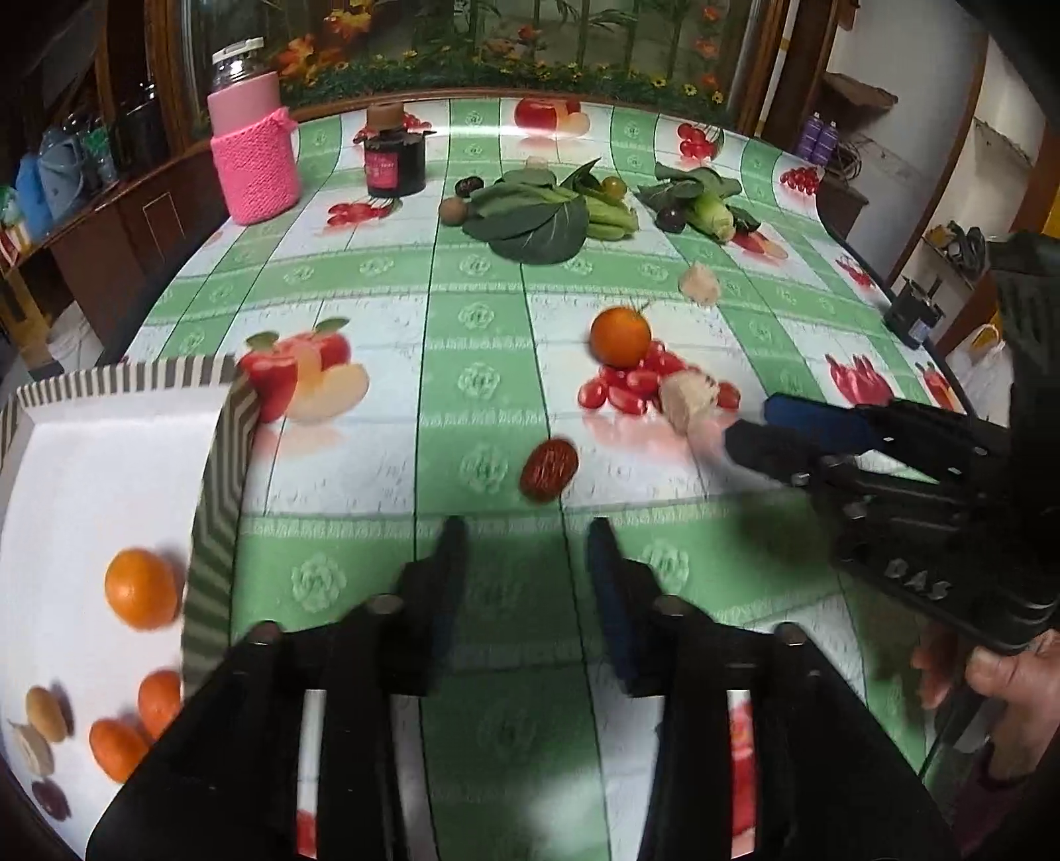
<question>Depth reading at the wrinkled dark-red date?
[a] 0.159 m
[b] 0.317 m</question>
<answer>[a]</answer>
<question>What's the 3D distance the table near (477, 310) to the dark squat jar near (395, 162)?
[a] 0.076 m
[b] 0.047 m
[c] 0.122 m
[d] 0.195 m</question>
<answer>[d]</answer>
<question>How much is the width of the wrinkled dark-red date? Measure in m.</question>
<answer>0.020 m</answer>
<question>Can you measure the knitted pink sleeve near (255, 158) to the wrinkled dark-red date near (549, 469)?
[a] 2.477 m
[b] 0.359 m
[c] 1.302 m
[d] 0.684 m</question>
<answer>[b]</answer>
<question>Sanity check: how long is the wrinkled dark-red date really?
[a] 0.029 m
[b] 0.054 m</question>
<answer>[a]</answer>
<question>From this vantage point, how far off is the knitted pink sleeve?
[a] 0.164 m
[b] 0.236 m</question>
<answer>[b]</answer>
